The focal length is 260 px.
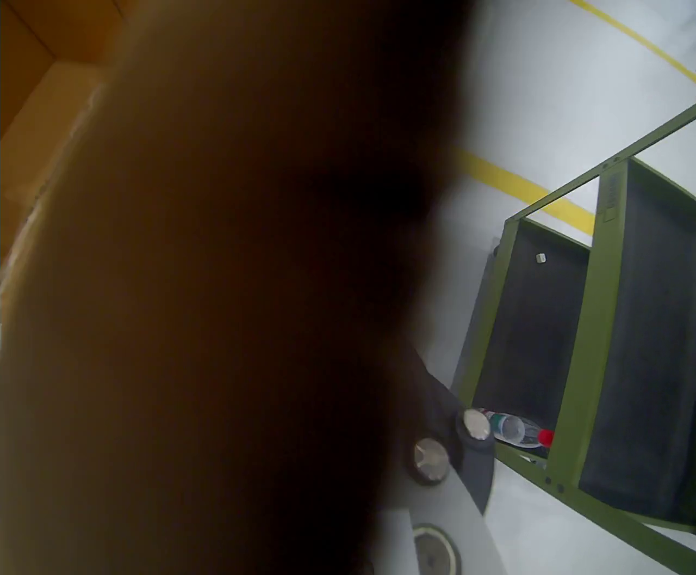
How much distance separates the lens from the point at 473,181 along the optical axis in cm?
98.1

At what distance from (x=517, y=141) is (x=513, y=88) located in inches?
12.07

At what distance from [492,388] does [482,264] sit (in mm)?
420

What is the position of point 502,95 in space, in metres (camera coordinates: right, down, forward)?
(0.747, -0.843, 1.095)

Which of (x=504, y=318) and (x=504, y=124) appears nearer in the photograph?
(x=504, y=318)

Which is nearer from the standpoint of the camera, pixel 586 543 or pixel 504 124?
pixel 586 543

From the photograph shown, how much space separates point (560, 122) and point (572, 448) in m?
1.40

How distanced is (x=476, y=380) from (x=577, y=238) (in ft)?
2.34

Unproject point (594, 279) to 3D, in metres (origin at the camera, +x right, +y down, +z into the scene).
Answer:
(0.496, -0.006, 0.466)

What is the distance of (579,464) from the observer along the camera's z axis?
37.6 cm

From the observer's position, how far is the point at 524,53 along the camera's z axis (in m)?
1.18

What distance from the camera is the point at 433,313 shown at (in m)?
0.87

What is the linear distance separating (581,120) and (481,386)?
139.4 centimetres

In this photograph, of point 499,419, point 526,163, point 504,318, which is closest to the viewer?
point 499,419

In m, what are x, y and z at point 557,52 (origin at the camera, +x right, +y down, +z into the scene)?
(1.179, -1.221, 1.214)

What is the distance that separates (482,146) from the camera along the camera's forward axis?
39.93 inches

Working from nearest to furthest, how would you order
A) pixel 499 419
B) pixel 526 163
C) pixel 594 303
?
pixel 594 303
pixel 499 419
pixel 526 163

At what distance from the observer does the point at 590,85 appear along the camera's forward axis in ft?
3.93

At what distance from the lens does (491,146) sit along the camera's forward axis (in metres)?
1.02

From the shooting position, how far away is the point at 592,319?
1.439 ft

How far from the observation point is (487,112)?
1.06 meters

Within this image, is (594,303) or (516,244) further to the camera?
(516,244)

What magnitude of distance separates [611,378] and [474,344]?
378 millimetres
